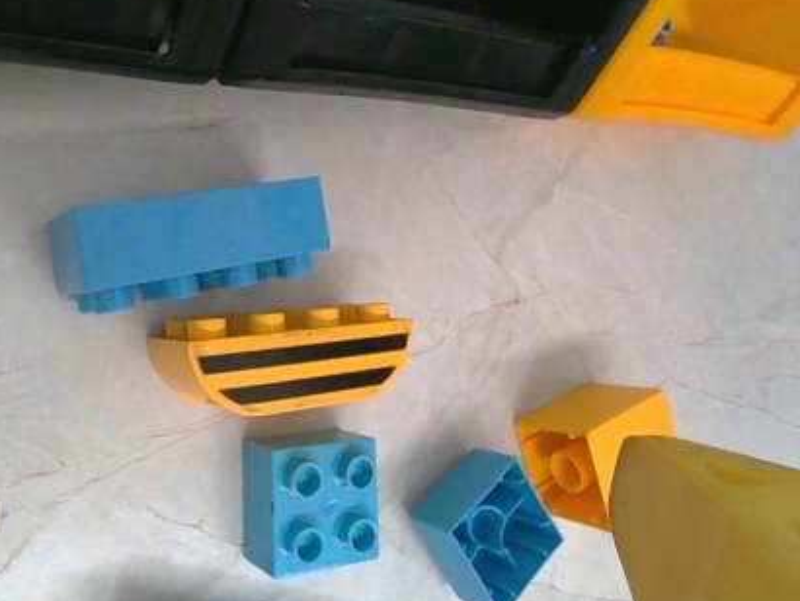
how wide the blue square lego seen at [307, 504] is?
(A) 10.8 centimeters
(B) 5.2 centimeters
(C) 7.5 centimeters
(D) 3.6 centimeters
(D)
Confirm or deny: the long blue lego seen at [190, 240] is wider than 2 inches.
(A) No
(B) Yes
(A)
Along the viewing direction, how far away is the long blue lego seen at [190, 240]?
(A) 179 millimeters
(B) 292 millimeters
(A)
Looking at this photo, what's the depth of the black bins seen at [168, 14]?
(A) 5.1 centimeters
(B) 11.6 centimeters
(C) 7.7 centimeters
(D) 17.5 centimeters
(D)
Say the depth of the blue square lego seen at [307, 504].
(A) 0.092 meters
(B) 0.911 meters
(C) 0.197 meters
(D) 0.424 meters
(C)
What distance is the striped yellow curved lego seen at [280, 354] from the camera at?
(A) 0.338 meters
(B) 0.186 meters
(B)
